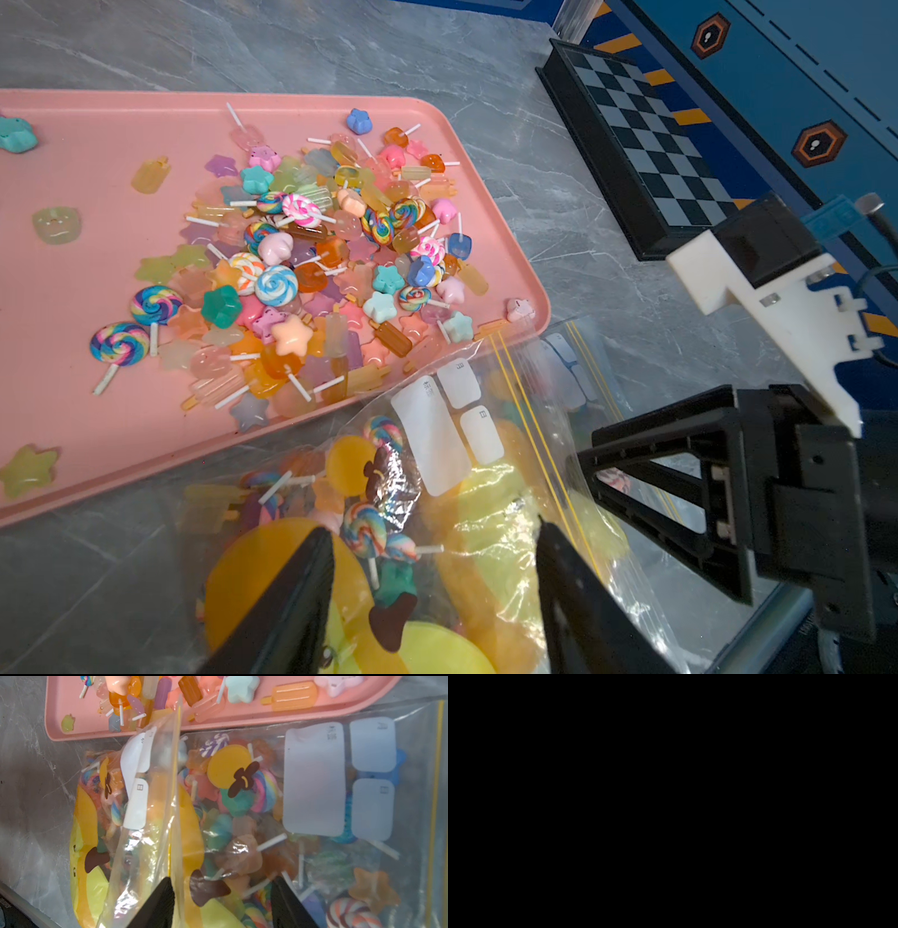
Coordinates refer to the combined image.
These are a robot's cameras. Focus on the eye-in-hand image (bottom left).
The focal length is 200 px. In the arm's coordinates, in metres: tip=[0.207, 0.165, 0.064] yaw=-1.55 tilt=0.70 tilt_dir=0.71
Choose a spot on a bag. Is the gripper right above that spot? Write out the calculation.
Bag: pixel (314, 863)
Going straight down, the gripper lands at: (244, 869)
Offset right in the picture ≈ 0.036 m
Offset up in the picture ≈ 0.002 m
Picture right, in the arm's axes = (cos(yaw), sin(yaw)) = (cos(-1.55), sin(-1.55)) = (0.021, -1.000)
Picture up, in the arm's axes = (-sin(yaw), cos(yaw)) = (1.000, 0.021)
Move = offset right · picture right + offset up · picture up = 0.036 · (0.021, -1.000) + 0.002 · (1.000, 0.021) = (0.003, -0.036) m
Target = tip + move = (0.207, 0.165) + (0.003, -0.036) = (0.210, 0.129) m
Distance to move = √(0.003² + (-0.036)²) = 0.036 m
Lined up (within 0.02 m)? 0.036 ≥ 0.02, so no
